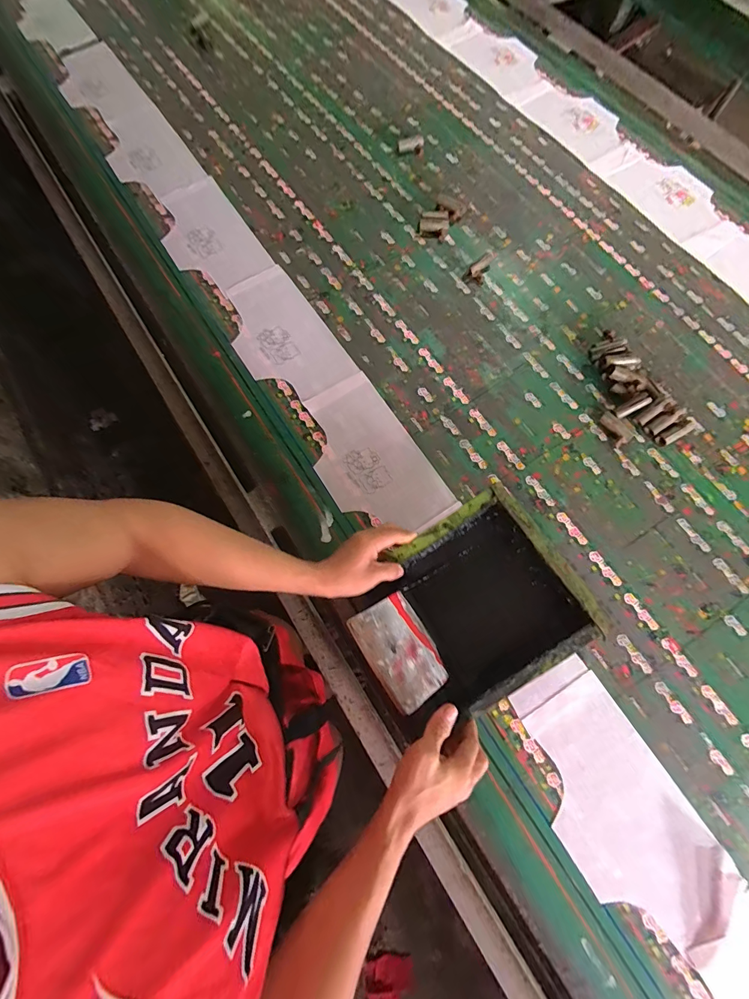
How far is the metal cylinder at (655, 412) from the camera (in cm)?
67.4
